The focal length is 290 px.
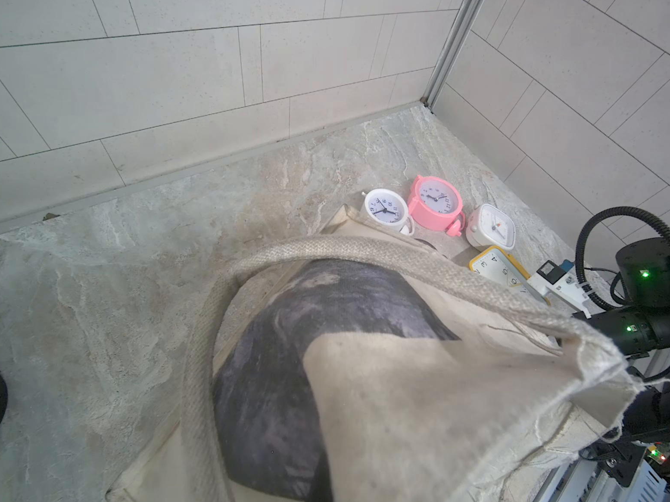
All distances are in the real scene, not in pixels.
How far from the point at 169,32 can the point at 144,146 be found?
0.549 ft

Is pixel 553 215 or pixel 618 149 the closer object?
pixel 618 149

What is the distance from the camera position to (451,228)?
0.582m

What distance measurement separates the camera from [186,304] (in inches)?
16.50

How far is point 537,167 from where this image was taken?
674 millimetres

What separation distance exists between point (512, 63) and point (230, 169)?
650 mm

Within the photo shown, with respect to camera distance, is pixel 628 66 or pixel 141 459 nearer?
pixel 141 459

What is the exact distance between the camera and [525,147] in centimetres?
67.9

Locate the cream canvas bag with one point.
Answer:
(394,394)

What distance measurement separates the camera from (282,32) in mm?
488

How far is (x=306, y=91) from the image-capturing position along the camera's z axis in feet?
1.939

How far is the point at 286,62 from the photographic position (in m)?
0.527

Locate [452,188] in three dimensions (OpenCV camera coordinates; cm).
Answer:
(24.6, -12.1, 59.5)

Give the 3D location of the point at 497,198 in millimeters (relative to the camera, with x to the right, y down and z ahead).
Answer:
(386, -114, 664)

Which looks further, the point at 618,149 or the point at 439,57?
the point at 439,57

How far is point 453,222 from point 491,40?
419 mm

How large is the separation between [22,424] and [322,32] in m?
0.654

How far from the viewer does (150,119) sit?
47.1 centimetres
